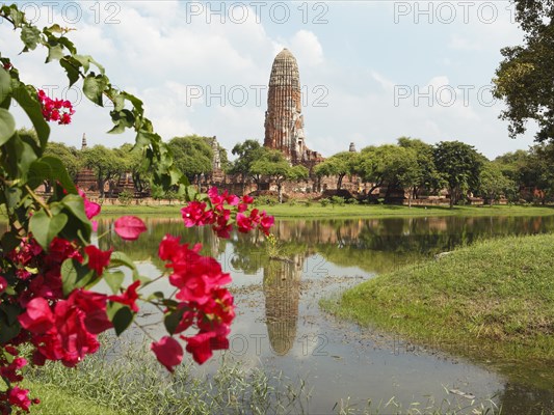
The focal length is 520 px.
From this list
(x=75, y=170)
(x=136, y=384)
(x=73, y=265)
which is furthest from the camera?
(x=75, y=170)

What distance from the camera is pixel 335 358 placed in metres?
8.54

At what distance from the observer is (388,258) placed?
19.0 m

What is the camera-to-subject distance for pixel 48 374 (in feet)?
21.6

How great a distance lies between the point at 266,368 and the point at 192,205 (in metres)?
6.03

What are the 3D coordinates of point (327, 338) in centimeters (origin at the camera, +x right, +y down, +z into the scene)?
(95, 244, 968)

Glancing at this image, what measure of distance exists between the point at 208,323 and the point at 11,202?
1.96ft

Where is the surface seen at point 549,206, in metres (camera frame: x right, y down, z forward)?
(34.50, -0.07, 65.41)

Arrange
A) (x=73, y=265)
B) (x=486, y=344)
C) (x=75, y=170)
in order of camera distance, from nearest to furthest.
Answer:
(x=73, y=265) → (x=486, y=344) → (x=75, y=170)

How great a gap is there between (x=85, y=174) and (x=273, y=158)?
22180 mm

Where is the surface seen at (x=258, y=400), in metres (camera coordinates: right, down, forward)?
(-0.23, 2.41, 6.50)

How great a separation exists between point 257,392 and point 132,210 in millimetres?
37918

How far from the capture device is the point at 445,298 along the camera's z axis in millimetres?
10633

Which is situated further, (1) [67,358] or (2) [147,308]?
(2) [147,308]

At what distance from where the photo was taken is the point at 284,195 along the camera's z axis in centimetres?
6268

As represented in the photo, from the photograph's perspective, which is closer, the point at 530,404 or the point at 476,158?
the point at 530,404

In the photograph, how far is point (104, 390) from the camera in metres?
6.31

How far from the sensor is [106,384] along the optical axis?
6401mm

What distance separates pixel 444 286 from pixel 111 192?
52.1m

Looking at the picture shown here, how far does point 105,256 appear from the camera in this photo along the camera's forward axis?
1301mm

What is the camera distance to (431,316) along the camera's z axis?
10.2 m

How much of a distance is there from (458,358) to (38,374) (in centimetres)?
622

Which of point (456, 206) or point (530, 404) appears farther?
point (456, 206)
